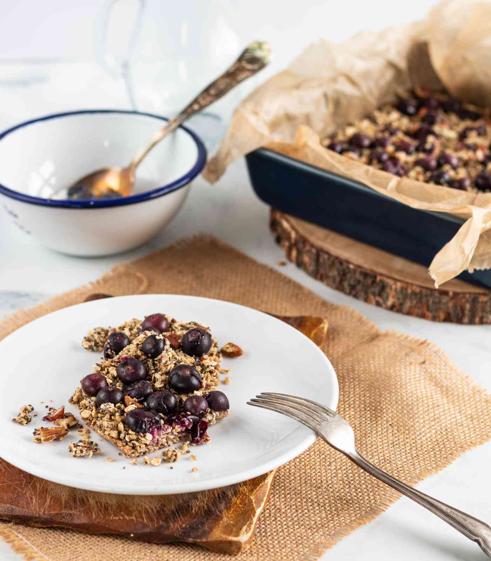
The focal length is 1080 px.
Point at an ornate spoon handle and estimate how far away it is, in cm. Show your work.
Pixel: (215, 90)
Edge pixels: (130, 164), (268, 45)
Apparent size = √((268 − 130)² + (164 − 45)²) = 182 px
Actual size ≈ 12.0 cm
Depth = focal length × actual size ÷ apparent size = 1080 × 12.0 ÷ 182 = 71.2 cm
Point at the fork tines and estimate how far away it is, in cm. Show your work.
Pixel: (294, 408)
Edge pixels: (252, 398), (334, 416)
Apparent size = √((334 − 252)² + (416 − 398)²) = 84 px
Actual size ≈ 3.9 cm
Depth = focal length × actual size ÷ apparent size = 1080 × 3.9 ÷ 84 = 50.1 cm
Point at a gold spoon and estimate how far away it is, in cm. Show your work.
Pixel: (206, 98)
Edge pixels: (69, 197), (268, 46)
Apparent size = √((268 − 69)² + (197 − 46)²) = 250 px
Actual size ≈ 16.5 cm
Depth = focal length × actual size ÷ apparent size = 1080 × 16.5 ÷ 250 = 71.3 cm
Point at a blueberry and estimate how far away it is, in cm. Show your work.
Pixel: (142, 420)
Edge pixels: (126, 419), (161, 423)
Apparent size = √((161 − 126)² + (423 − 419)²) = 35 px
Actual size ≈ 1.6 cm
Depth = focal length × actual size ÷ apparent size = 1080 × 1.6 ÷ 35 = 49.4 cm
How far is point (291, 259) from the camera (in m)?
0.702
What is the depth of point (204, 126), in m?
0.869
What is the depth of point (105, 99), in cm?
96.6
